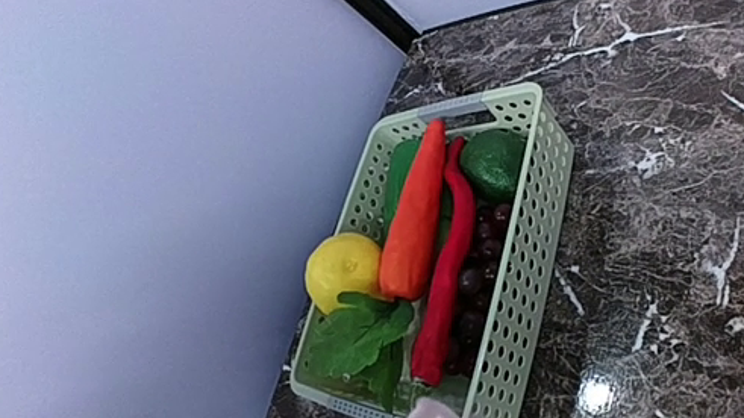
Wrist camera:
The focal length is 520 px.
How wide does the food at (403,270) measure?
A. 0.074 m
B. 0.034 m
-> B
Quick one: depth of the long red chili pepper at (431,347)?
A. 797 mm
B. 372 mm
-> B
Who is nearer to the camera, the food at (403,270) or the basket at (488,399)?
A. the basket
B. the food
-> A
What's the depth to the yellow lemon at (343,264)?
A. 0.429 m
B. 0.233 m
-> A
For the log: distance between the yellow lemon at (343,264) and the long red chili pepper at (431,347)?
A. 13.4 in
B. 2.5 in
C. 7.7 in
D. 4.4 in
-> D
